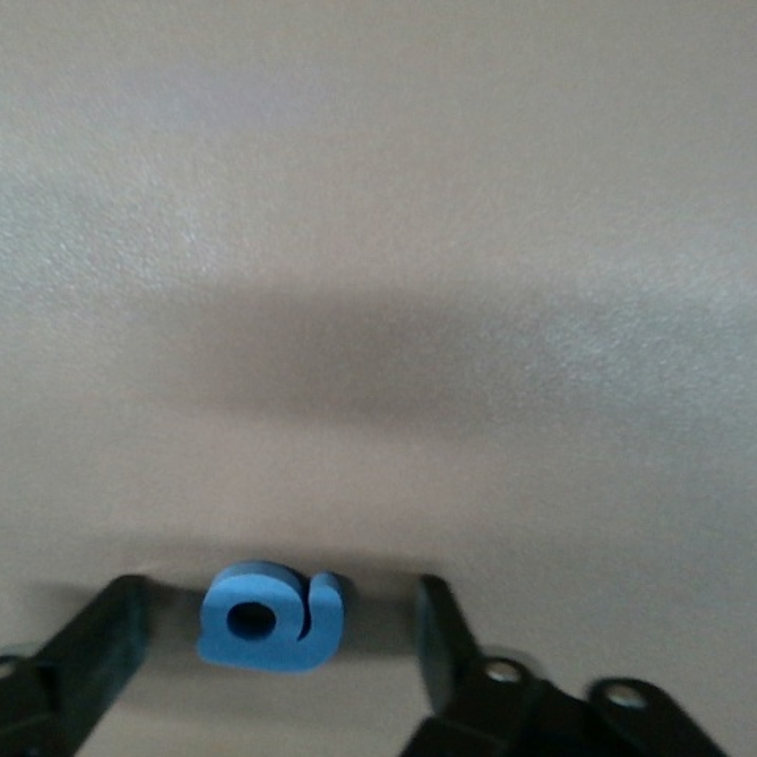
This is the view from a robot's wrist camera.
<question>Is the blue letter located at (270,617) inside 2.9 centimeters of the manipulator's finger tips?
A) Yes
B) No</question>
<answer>A) Yes</answer>
